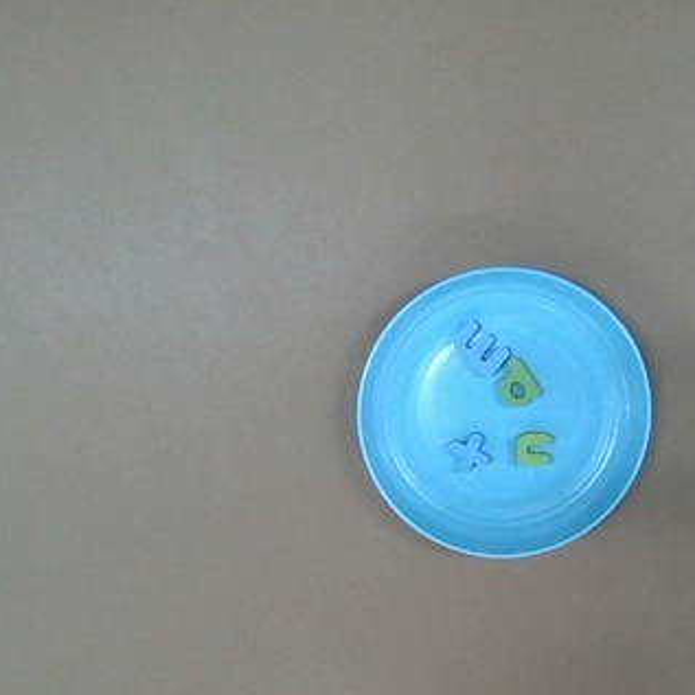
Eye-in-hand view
[request] Looking at the blue plate @ (505,404), how wide is it?
[reply] About 19.9 centimetres.
